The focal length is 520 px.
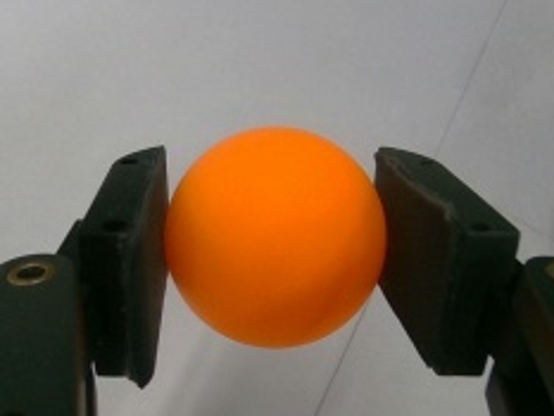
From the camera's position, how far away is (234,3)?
0.821 feet

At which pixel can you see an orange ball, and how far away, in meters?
[274,236], 0.083 meters

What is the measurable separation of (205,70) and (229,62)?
0.012 metres

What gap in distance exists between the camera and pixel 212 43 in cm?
23.3

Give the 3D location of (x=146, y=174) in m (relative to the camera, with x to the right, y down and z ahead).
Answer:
(-0.025, -0.006, 0.096)

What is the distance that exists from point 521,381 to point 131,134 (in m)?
0.162

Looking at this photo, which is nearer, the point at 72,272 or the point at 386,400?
the point at 72,272

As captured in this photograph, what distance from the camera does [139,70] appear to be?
216 mm

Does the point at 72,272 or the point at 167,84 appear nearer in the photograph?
the point at 72,272

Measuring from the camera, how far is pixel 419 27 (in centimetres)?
26.8

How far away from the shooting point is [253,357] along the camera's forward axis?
163 millimetres

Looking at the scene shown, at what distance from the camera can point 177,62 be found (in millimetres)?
222

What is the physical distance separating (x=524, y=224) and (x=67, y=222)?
0.579ft

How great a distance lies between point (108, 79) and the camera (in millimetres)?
210

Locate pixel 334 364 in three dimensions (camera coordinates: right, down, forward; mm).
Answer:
(18, 51, 167)

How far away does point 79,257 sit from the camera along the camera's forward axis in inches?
3.05

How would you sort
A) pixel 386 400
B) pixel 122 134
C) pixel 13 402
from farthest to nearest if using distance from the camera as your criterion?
pixel 122 134 > pixel 386 400 > pixel 13 402

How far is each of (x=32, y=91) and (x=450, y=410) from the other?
0.192 m
